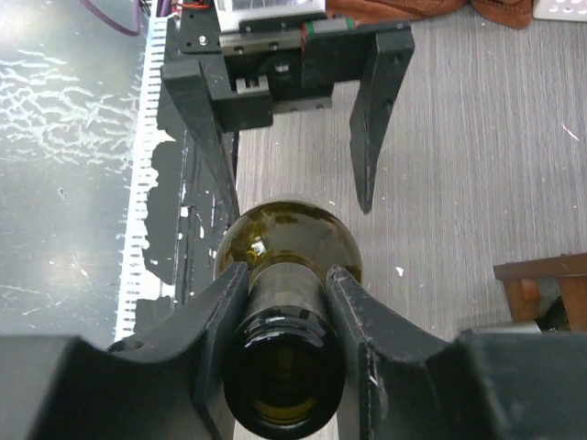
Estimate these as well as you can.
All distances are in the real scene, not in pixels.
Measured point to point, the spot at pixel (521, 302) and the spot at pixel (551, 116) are 8.4 inches apart.
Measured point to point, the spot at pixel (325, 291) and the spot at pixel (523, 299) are 12.8 inches apart.
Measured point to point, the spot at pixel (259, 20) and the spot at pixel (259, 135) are 10.5 inches apart.
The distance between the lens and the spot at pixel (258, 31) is 8.7 inches.
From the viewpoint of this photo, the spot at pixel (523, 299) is 14.9 inches away.
